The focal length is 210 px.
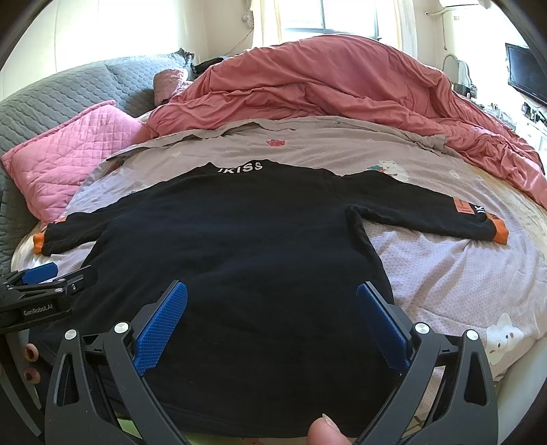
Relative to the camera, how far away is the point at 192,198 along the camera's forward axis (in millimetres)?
358

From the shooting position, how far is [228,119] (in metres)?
0.661

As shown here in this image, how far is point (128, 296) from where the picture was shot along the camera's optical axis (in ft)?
0.639

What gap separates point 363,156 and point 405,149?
0.562ft

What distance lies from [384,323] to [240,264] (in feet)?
0.581

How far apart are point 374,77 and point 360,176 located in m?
0.527

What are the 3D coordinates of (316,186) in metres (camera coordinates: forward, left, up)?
(0.351, -0.077, 0.068)

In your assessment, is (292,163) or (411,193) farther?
(292,163)

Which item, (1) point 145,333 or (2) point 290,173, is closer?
(1) point 145,333

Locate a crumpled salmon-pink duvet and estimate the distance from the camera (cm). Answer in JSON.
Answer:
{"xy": [342, 86], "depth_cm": 58.5}

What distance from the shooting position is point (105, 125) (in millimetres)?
624

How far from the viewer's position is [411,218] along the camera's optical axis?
0.843ft

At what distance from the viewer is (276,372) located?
143mm

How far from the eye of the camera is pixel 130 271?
8.88 inches

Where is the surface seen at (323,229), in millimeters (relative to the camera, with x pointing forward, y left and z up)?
(263, -66, -5)

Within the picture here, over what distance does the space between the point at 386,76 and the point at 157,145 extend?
88.2 centimetres

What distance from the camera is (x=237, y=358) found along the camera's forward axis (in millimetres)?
154

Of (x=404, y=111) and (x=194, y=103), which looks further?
(x=194, y=103)

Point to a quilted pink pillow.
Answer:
(72, 154)
